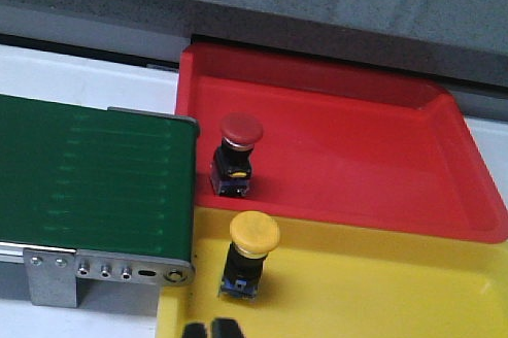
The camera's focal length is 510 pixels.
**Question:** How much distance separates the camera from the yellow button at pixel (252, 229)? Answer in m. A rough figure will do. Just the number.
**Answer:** 0.36

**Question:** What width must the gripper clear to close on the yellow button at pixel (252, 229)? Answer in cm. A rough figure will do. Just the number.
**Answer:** 4

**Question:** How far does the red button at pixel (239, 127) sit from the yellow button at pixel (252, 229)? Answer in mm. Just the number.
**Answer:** 112

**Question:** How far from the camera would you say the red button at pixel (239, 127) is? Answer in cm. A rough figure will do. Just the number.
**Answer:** 43

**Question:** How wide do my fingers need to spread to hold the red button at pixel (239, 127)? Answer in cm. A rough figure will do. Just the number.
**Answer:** 4

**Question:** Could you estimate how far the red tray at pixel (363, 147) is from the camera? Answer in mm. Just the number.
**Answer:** 566

